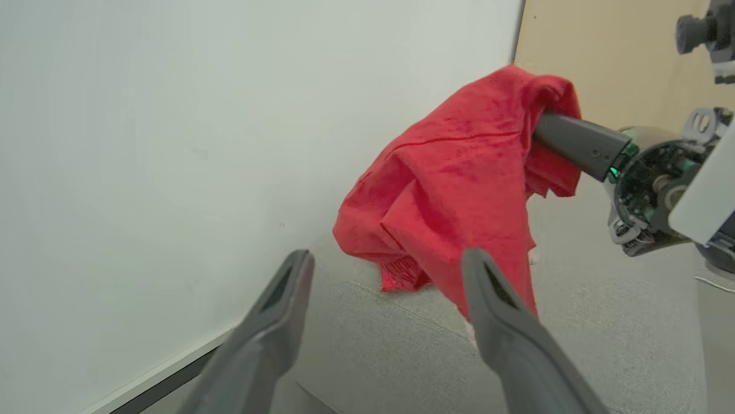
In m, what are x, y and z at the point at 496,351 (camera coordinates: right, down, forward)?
(0.029, 0.032, 0.080)

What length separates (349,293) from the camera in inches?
19.95

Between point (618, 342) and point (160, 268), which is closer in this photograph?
point (618, 342)

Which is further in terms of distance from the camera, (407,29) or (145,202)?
(407,29)

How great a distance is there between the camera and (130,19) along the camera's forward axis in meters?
0.50

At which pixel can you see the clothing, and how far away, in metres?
(454, 184), 0.197 metres

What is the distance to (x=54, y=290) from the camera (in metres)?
0.50

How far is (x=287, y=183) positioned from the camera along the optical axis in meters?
0.79

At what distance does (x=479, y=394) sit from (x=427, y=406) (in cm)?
7.2

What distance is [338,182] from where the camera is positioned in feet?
3.03

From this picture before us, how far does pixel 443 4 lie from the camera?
3.511ft

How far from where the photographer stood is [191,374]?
703 mm

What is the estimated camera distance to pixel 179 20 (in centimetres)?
55.2

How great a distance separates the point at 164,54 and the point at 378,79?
516mm

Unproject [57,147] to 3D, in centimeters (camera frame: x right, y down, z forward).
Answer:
(-39.4, -7.6, 47.2)

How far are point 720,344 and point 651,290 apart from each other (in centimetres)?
65.2

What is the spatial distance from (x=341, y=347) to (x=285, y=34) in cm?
55.9

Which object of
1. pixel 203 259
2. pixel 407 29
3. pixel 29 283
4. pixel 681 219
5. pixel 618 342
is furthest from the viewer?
pixel 407 29
